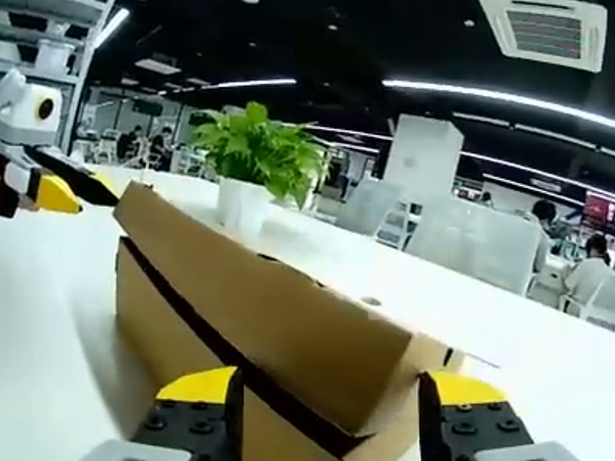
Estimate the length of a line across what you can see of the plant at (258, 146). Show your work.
Real span ≈ 16.3 cm
Edges: (245, 180), (269, 121)
Span in pixels = √((269 - 245)² + (180 - 121)²) = 64 px
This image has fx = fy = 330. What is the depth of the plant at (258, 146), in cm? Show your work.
Distance = focal length · real span / span in pixels = 330 · 16.3 / 64 = 84.0 cm
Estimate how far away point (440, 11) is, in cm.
225.2
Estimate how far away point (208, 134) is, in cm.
82.4
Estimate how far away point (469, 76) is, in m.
3.250
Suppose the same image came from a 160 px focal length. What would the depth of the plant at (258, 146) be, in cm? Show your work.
Distance = focal length · real span / span in pixels = 160 · 16.3 / 64 = 40.8 cm
